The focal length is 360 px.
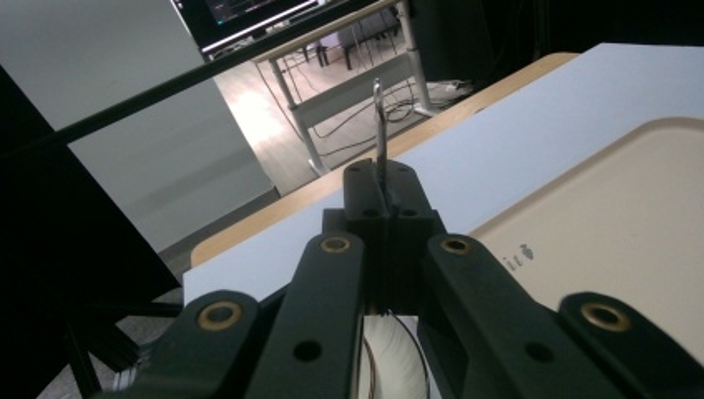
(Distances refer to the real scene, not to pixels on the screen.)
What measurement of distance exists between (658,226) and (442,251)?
1.111 ft

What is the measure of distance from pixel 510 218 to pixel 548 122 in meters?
0.210

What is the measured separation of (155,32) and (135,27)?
0.237 ft

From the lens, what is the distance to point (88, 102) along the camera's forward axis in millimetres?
1470

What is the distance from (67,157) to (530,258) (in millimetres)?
1287

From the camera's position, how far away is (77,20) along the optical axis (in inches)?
53.91

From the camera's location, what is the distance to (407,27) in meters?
2.090

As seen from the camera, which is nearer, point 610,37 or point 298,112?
point 610,37

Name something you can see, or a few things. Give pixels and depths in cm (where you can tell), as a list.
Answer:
- white bowl (391, 356): 27.6 cm
- tray (631, 225): 31.8 cm
- table (533, 108): 54.4 cm
- utensil (379, 135)

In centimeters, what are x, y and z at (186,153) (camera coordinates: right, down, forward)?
(-78.7, -21.9, 171.0)

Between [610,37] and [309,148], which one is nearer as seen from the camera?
[610,37]

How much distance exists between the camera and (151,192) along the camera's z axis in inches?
67.03

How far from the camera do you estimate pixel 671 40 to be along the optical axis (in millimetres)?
1185

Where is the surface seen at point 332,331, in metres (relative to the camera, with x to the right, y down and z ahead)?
(-0.003, 0.020, 0.056)

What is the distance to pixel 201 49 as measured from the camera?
5.431 feet

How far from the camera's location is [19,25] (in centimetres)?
129.7

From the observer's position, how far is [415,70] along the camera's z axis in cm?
218.3

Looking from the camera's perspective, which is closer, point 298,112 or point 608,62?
point 608,62
